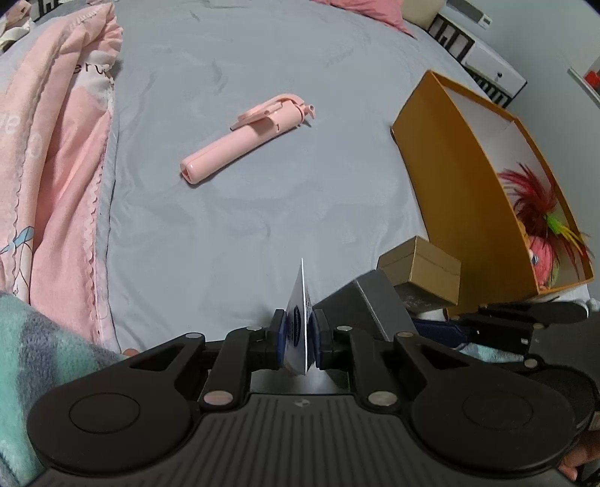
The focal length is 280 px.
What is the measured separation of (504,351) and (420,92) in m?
0.330

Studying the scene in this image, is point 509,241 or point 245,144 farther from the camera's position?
point 245,144

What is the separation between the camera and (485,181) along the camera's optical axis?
223 millimetres

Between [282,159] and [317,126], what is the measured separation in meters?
0.089

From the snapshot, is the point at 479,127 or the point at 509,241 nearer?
the point at 509,241

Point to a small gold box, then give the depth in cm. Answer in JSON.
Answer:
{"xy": [424, 268], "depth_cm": 21.6}

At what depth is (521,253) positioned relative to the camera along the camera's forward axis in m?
0.184

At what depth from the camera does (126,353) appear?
17.9 cm

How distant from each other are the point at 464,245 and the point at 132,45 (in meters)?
0.653

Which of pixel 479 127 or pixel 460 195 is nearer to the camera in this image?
pixel 460 195

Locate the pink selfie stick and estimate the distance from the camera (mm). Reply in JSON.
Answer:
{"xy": [246, 137], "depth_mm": 280}

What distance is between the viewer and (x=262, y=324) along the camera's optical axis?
22.7 cm

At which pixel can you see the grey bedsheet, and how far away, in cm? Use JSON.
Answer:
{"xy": [263, 232], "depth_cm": 26.2}

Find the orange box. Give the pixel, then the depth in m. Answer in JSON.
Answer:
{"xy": [461, 180], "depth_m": 0.255}

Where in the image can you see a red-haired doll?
[540, 210]

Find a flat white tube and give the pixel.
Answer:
[300, 318]

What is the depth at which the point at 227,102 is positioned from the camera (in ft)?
1.089

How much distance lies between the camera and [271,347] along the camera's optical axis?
0.099 m

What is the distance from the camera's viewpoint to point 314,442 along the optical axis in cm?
4.7

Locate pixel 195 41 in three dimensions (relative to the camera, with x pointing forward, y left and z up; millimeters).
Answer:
(402, 205, 408)

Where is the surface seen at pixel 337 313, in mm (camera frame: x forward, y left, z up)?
(195, -27, -46)

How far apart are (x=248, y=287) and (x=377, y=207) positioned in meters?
0.175

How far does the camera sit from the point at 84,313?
6.41 inches
